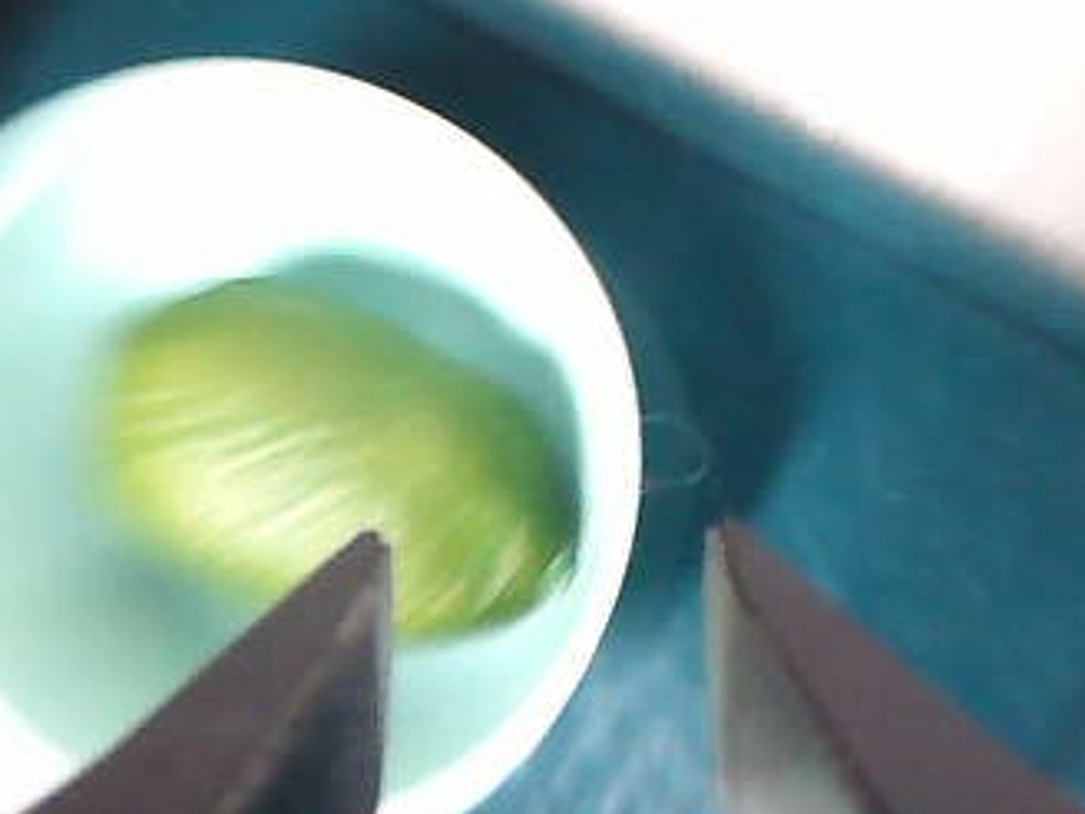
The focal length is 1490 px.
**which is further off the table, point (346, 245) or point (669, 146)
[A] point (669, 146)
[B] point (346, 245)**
B

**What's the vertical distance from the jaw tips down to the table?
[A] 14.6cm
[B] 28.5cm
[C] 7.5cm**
A

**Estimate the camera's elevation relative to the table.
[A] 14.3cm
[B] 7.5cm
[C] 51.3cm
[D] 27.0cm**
D

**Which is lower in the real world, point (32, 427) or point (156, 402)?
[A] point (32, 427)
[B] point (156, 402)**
A

